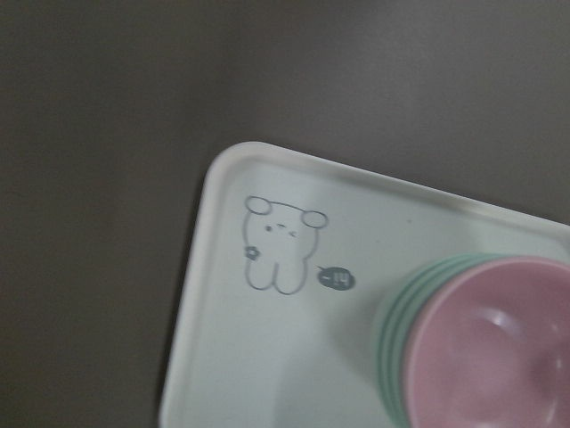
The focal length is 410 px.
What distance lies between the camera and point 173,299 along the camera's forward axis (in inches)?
11.00

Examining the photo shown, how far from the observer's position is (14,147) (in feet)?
0.877

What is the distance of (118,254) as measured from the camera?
0.275 meters

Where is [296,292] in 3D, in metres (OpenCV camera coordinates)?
(0.008, 0.053, 0.292)

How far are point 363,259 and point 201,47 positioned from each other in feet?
0.623

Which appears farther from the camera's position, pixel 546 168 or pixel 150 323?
pixel 546 168

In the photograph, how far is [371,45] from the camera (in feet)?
1.029

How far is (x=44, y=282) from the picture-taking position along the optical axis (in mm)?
267

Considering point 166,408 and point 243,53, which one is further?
point 243,53

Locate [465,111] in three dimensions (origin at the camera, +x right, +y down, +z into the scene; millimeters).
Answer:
(141, -83, 325)

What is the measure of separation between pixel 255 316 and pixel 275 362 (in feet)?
0.115

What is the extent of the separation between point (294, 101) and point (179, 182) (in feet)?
0.331

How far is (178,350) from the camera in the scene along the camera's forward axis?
27.3 cm

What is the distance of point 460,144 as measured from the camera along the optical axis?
323mm

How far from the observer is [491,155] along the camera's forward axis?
0.328 meters

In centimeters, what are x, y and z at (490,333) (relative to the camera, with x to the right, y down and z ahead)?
(13.1, 7.5, 26.5)

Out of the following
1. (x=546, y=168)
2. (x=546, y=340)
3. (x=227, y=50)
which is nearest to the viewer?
(x=546, y=340)

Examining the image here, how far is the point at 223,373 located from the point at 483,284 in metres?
0.175

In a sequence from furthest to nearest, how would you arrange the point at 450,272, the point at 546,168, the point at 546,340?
the point at 546,168, the point at 546,340, the point at 450,272

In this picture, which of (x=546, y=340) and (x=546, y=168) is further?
(x=546, y=168)

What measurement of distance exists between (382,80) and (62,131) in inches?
9.01

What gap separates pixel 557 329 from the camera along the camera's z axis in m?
0.247

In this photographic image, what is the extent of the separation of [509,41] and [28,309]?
408 mm
